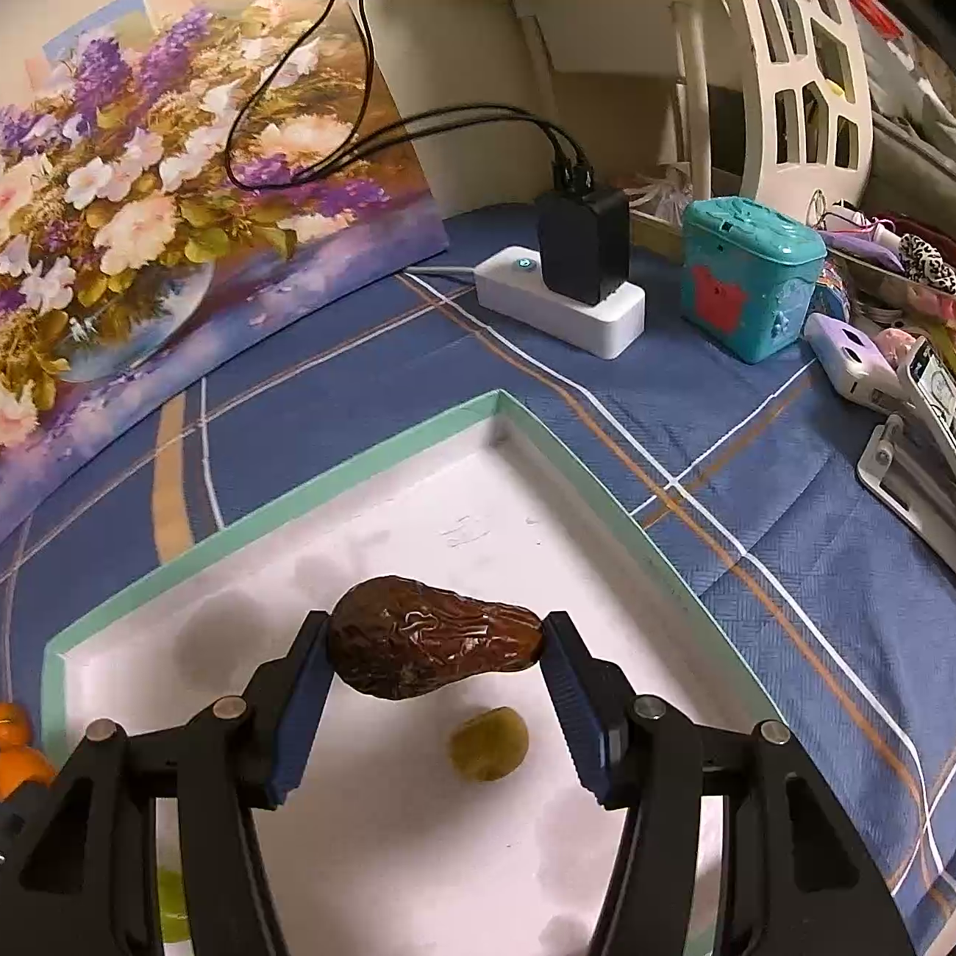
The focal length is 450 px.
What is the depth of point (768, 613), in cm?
14.0
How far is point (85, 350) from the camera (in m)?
0.278
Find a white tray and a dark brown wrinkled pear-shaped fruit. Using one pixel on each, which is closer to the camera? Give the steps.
White tray: pixel (384, 857), depth ≈ 12.3 cm
Dark brown wrinkled pear-shaped fruit: pixel (405, 638), depth ≈ 10.1 cm
Depths: 10.1 < 12.3
Closer to the camera: dark brown wrinkled pear-shaped fruit
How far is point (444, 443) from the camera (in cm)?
20.8
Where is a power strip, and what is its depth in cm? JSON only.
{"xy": [511, 287], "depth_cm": 26.4}
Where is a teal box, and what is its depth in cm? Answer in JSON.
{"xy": [752, 263], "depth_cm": 16.9}
